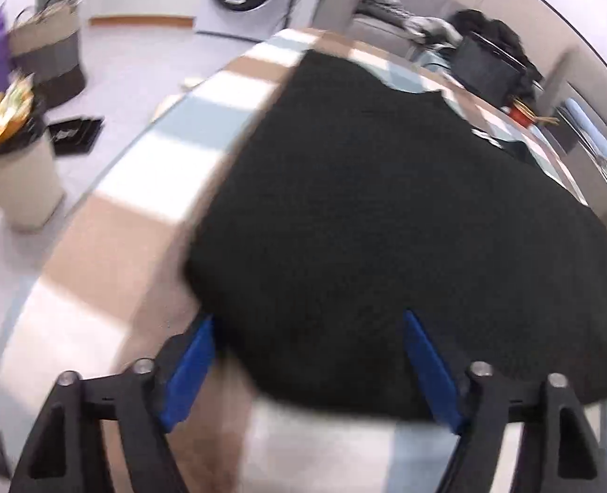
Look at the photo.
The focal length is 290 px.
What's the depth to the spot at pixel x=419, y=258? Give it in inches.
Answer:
6.7 inches
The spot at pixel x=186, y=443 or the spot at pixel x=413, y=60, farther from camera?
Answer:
The spot at pixel x=413, y=60
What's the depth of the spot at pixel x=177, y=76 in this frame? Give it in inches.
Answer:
45.9 inches
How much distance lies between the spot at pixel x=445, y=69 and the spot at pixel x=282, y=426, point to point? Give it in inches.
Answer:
50.6 inches
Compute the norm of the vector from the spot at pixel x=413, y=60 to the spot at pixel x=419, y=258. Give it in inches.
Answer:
60.6 inches
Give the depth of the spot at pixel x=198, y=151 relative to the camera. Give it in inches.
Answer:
8.2 inches
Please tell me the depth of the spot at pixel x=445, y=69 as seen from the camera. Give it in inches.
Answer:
36.3 inches
